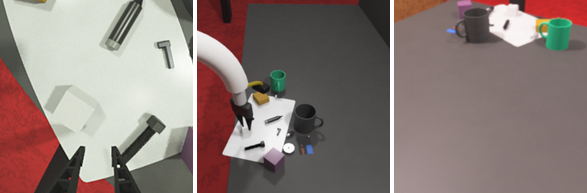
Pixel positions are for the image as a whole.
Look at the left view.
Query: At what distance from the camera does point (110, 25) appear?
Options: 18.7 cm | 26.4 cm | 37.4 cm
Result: 18.7 cm
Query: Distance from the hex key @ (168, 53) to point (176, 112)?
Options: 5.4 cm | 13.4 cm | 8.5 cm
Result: 8.5 cm
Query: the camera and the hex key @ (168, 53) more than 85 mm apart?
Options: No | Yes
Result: Yes
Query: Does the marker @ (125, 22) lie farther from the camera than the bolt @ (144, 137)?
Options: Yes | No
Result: No
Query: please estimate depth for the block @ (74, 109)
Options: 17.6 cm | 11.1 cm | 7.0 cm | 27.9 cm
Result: 17.6 cm
